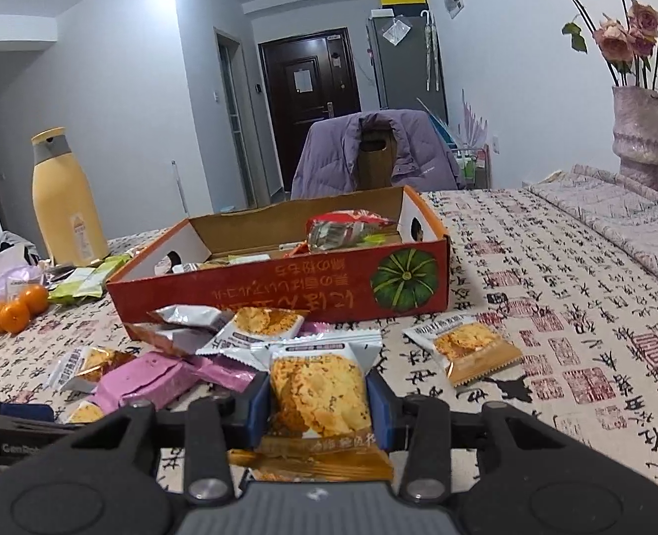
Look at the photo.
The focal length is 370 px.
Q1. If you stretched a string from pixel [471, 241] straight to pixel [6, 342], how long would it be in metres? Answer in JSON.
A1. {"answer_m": 0.701}

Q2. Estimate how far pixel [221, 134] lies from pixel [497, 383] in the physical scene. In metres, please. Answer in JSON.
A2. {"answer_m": 3.420}

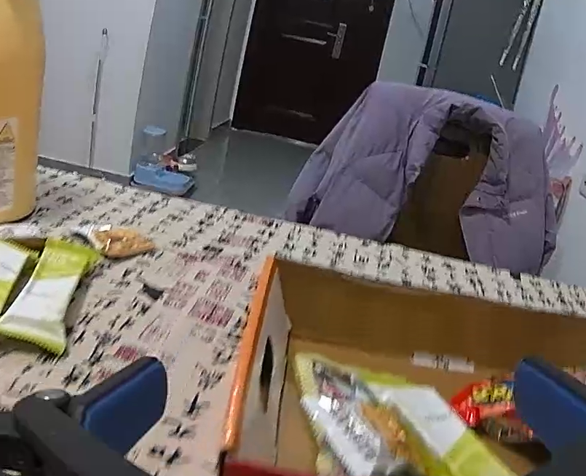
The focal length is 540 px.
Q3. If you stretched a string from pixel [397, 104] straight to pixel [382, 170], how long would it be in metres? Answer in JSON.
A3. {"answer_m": 0.163}

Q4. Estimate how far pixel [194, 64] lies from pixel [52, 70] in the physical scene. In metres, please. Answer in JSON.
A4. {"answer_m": 1.154}

